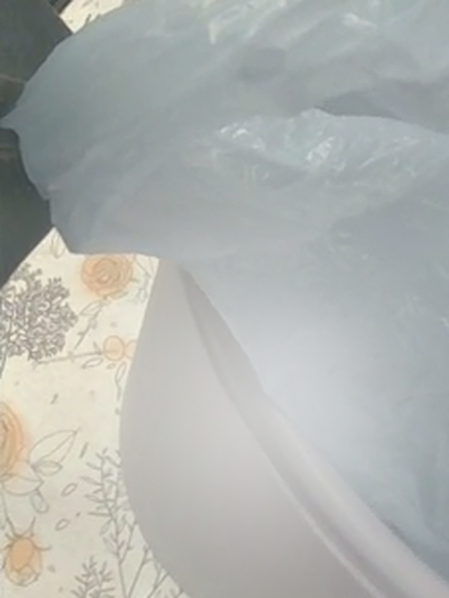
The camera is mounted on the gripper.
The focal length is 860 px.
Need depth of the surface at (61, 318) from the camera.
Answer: 455 mm
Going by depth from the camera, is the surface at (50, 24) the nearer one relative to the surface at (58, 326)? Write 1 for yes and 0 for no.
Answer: 1
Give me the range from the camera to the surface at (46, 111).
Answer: 88 mm
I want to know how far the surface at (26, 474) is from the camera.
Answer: 425 mm
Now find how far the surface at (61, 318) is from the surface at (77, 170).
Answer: 371 mm
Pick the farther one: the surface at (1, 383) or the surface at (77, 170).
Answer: the surface at (1, 383)
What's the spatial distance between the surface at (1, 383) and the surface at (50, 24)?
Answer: 363 mm
